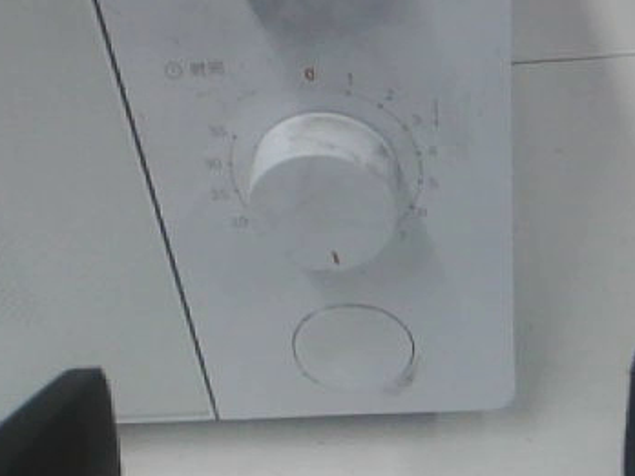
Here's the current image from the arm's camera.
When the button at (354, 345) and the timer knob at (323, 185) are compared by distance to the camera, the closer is the timer knob.
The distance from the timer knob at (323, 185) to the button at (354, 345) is 3in.
